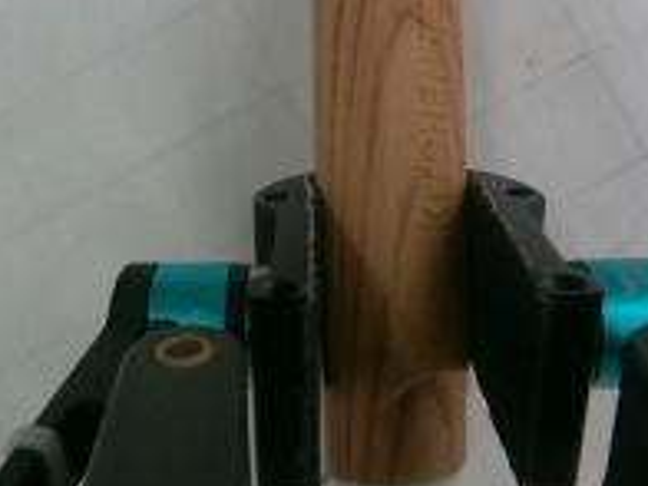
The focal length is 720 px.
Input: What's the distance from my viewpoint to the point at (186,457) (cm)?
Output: about 5.6 centimeters
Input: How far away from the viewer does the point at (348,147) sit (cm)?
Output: about 9.3 centimeters
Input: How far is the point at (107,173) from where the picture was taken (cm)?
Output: about 11.7 centimeters
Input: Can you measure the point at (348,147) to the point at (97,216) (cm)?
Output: about 4.8 centimeters
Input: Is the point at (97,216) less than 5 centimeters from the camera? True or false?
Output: false
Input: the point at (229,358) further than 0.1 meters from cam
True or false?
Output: false
